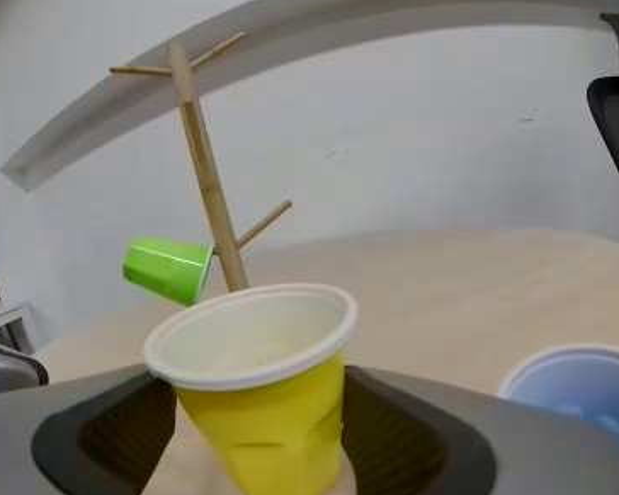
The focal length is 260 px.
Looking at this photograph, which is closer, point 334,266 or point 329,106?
point 334,266

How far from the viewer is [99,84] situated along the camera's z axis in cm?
61.2

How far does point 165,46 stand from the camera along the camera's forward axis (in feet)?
1.946

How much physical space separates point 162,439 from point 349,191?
777mm

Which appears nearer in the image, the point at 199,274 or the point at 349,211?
the point at 199,274

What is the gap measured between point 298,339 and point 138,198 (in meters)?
1.015

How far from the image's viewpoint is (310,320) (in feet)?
0.364

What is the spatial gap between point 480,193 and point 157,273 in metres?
0.901

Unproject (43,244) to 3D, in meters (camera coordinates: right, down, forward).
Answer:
(-1.442, 0.002, 0.951)

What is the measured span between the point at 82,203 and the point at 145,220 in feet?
1.303

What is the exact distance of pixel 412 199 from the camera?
78.4 centimetres

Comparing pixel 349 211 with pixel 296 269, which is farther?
pixel 349 211

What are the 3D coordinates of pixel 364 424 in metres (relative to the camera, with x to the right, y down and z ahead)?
(0.024, 0.069, 0.092)

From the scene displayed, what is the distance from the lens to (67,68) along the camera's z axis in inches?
23.27

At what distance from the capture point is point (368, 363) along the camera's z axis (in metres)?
0.225

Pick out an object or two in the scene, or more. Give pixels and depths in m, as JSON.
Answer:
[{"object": "very close yellow cup", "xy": [257, 398], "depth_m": 0.075}]

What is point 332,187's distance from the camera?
795 millimetres

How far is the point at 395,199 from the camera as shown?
2.586ft
